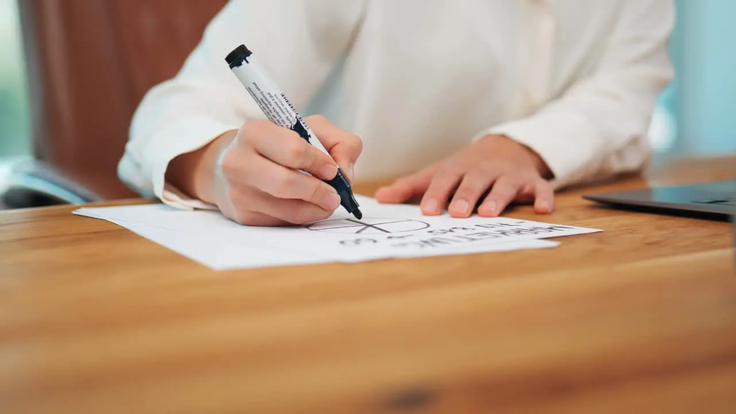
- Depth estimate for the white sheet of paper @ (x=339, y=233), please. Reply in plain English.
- Close to 22.3 inches.
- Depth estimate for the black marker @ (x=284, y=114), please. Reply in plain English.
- Close to 23.3 inches.
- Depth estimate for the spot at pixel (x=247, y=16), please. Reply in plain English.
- Close to 33.3 inches.
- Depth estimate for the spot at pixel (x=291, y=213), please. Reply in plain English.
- Close to 23.1 inches.
